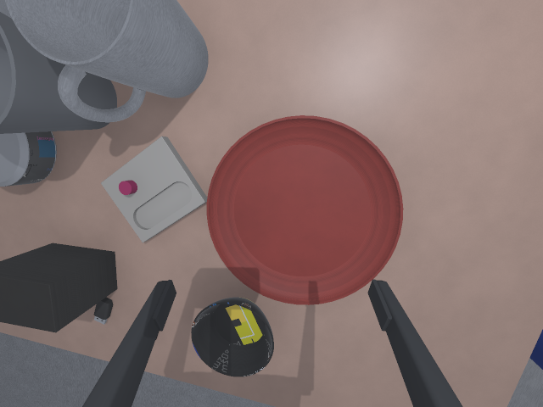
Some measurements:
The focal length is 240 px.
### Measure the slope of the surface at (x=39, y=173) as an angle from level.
89 degrees

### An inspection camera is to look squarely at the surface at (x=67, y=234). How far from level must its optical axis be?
90 degrees

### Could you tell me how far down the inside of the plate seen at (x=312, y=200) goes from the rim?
0.013 m

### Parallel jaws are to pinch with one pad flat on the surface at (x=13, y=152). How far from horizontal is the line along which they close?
90 degrees

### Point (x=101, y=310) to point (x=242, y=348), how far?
0.173 m

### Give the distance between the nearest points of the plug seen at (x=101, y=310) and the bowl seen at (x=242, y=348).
0.119 m

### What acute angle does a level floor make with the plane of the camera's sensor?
14 degrees

